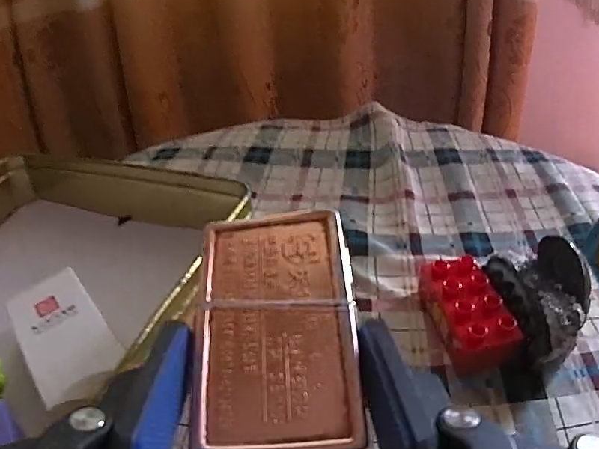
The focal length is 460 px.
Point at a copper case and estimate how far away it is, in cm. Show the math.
Pixel: (275, 340)
Edges: (192, 347), (357, 334)
Apparent size = √((357 − 192)² + (347 − 334)²) = 166 px
True size ≈ 4.1 cm
Distance from the camera = focal length × true size ÷ apparent size = 460 × 4.1 ÷ 166 = 11.4 cm
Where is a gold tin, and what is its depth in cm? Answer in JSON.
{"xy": [135, 182], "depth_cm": 27.2}
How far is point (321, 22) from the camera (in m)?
0.590
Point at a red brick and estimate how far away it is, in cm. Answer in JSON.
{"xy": [469, 319], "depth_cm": 19.3}
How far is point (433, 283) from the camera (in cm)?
21.9
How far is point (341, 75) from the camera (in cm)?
61.5
